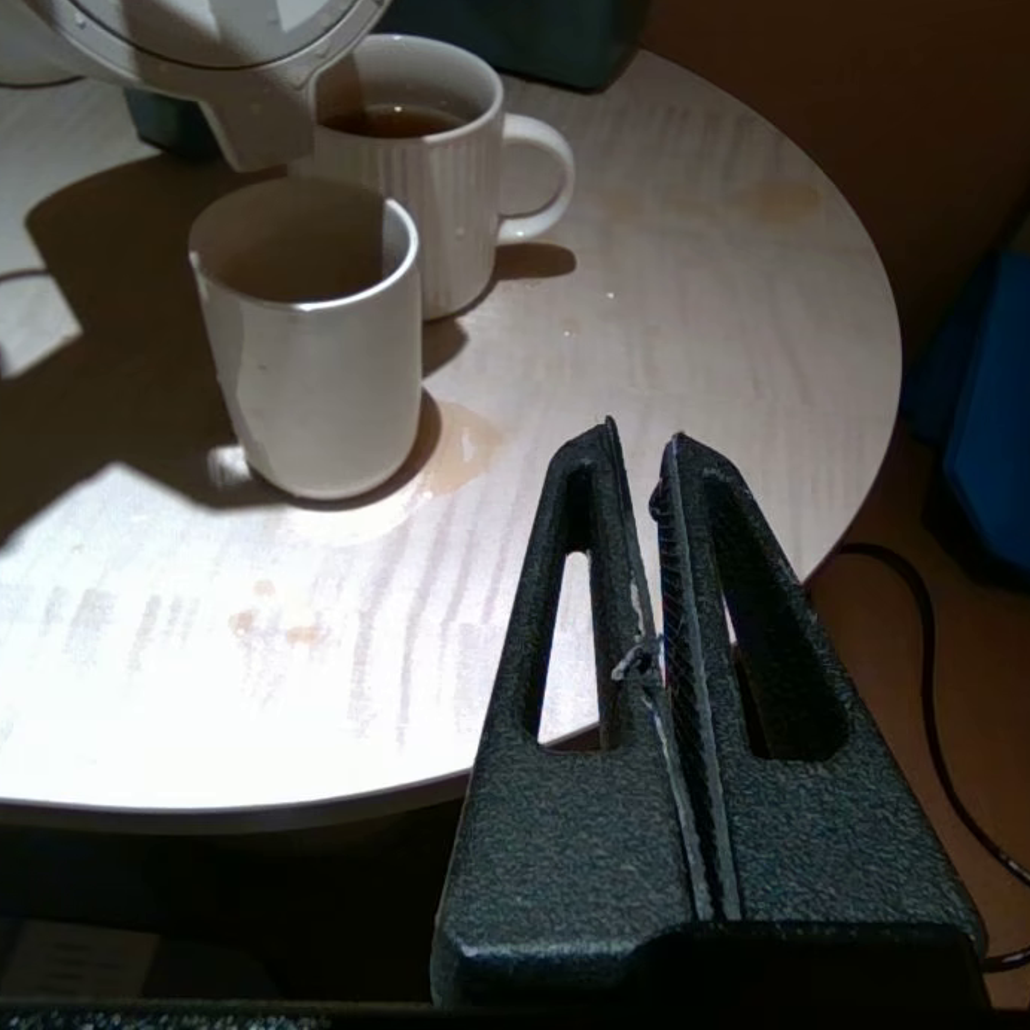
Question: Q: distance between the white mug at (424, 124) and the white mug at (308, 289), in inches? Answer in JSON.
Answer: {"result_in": 4.4}

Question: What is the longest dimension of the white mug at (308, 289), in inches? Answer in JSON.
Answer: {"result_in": 4.5}

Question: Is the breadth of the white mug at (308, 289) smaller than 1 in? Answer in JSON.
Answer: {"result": false}

